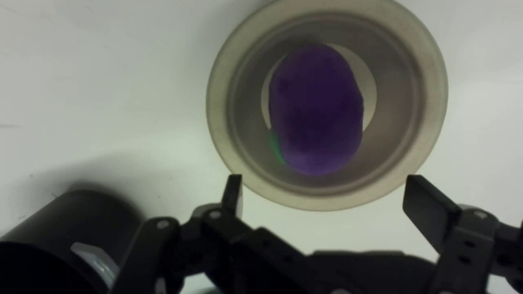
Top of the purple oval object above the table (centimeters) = 7.1
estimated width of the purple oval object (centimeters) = 5.7
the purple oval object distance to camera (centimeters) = 16.8
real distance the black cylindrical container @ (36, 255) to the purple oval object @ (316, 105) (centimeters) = 29.5
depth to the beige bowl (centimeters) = 18.8
